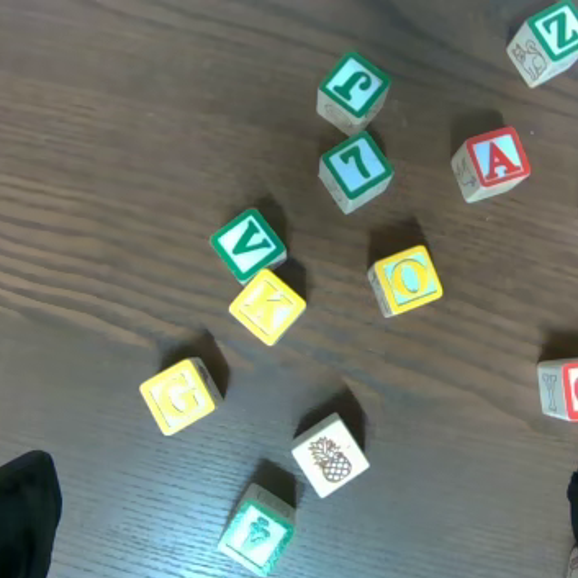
To guide a person at the camera from the red-framed cube at pixel (490, 161) to the yellow cube at pixel (267, 305), do I say go right or left?
left
To put a marker next to the yellow cube at pixel (267, 305) on the side farthest from the red-framed cube at pixel (490, 161), should it go on the right or left of the yellow cube at pixel (267, 305) in the photo?
left
